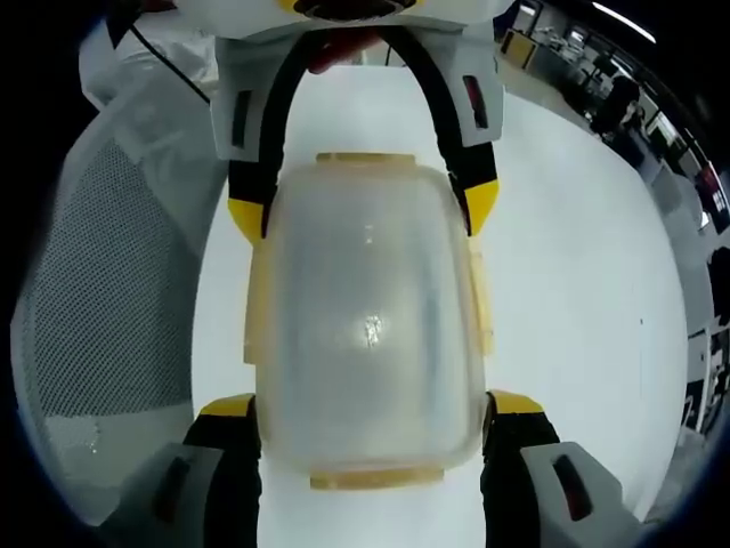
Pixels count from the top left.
Operator: Tell me how far into the scene the surface at <492, 356> sits, measured from the camera. [inches] No need to be exact. Number only.
Robot: 7
Operator: Tell me how far into the scene the surface at <511, 227> sits, measured from the camera. [inches] No need to be exact. Number only.
Robot: 8
Operator: Tell me how far into the scene the surface at <468, 215> sits, measured from the camera. [inches] No need to be exact. Number only.
Robot: 5
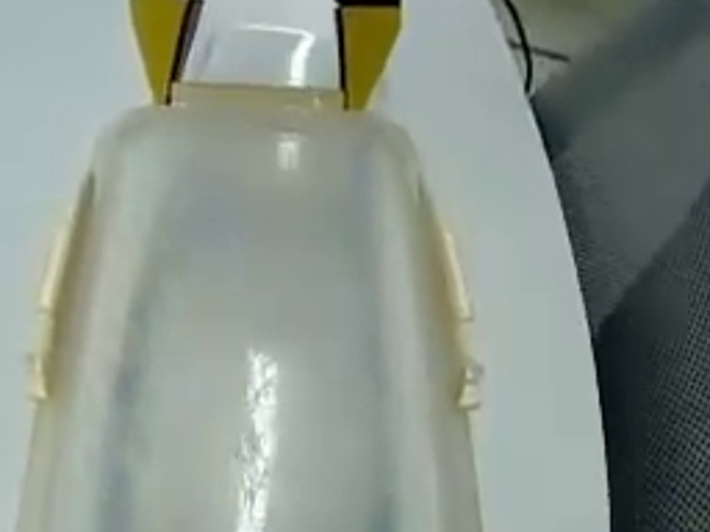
Operator: Tell me how far into the scene the surface at <464, 92> sits, measured from the camera. [inches] No need to be exact. Number only.
Robot: 16
Operator: Tell me how far into the scene the surface at <472, 320> sits, measured from the camera. [inches] No need to be exact. Number only.
Robot: 11
Operator: Tell me how far into the scene the surface at <162, 516> sits, measured from the camera. [inches] No need to be exact. Number only.
Robot: 6
